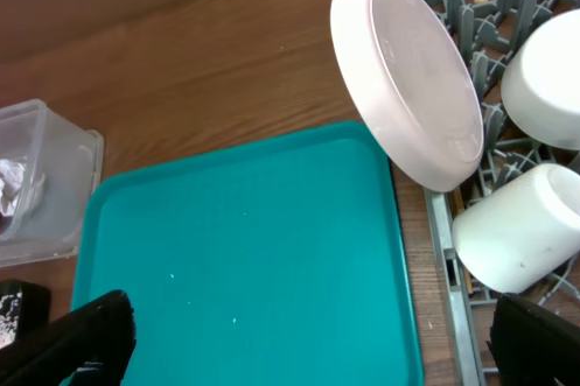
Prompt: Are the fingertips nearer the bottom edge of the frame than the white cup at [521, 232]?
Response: yes

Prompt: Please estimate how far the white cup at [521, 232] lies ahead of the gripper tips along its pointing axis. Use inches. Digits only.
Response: 5.7

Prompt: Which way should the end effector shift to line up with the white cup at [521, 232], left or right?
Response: right

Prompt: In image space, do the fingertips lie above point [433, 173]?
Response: no

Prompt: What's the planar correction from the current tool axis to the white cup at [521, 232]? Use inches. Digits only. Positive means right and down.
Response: (5.5, 2.8)

